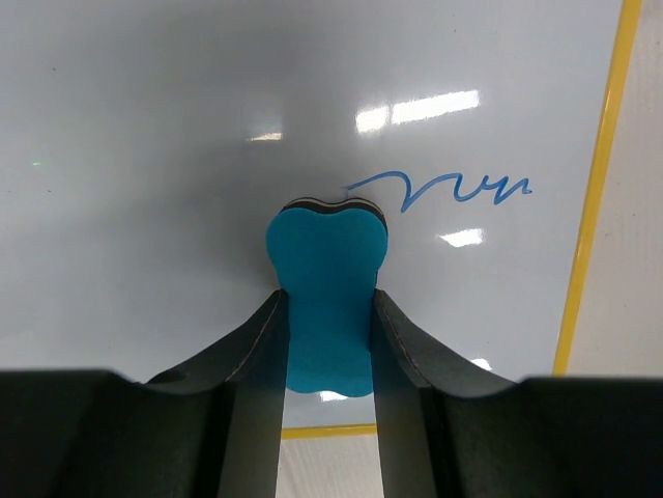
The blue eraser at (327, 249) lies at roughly 141 millimeters from the camera.
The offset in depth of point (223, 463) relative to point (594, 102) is -87 millimeters.
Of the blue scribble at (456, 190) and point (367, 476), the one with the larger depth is point (367, 476).
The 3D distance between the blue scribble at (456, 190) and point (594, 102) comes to 60 millimeters.
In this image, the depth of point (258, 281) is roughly 163 millimeters.
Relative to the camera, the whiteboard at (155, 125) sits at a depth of 143 millimeters.
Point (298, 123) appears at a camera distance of 147 millimeters.
